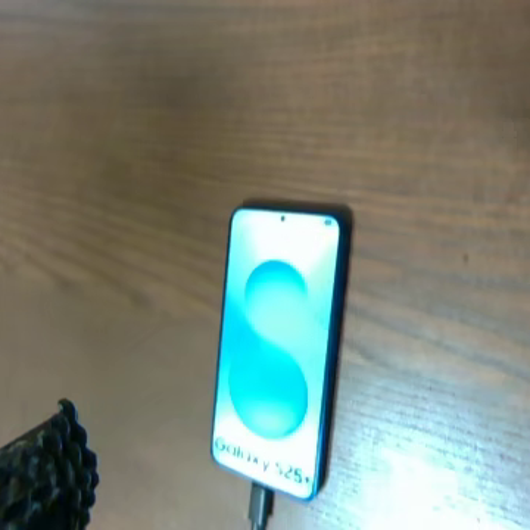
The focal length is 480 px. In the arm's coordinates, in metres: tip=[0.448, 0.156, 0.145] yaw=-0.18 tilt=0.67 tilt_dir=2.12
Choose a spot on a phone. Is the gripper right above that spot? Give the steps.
Phone: at (289, 237)
Spot straight below the gripper: (458, 350)
Gap right in the picture ≈ -0.088 m
Gap up in the picture ≈ 0.057 m
Picture right, in the arm's axes = (cos(yaw), sin(yaw)) = (cos(-0.18), sin(-0.18)) = (0.984, -0.179)
Picture up, in the arm's axes = (-sin(yaw), cos(yaw)) = (0.179, 0.984)
Move = gap right · picture right + gap up · picture up = -0.088 · (0.984, -0.179) + 0.057 · (0.179, 0.984) = (-0.076, 0.072) m
Goal = tip + move = (0.448, 0.156) + (-0.076, 0.072) = (0.372, 0.228) m
Distance to move = √((-0.076)² + 0.072²) = 0.105 m
Lined up (within 0.02 m)? 0.105 ≥ 0.02, so no
